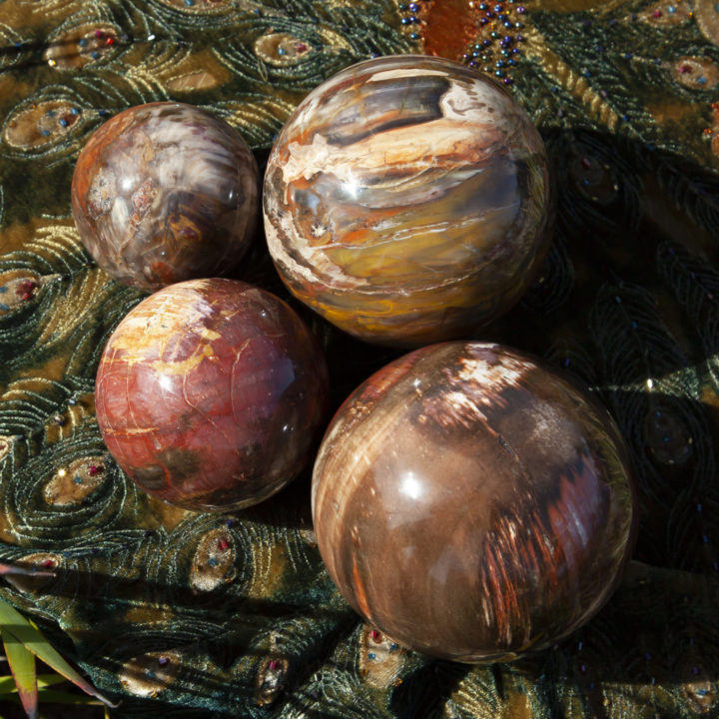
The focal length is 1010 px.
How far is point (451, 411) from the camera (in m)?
0.335
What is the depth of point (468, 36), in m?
0.446
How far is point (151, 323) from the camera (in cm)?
36.3
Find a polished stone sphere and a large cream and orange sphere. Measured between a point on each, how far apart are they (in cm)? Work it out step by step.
Polished stone sphere: pixel (474, 503), depth ≈ 32.3 cm
Large cream and orange sphere: pixel (407, 201), depth ≈ 34.5 cm
Difference in the image plane ≈ 10.2 cm
Depth difference = 34.5 - 32.3 = 2.2 cm
Straight-line distance = sqrt(difference in the image plane^2 + depth difference^2) = sqrt(10.2^2 + 2.2^2) = 10.4 cm
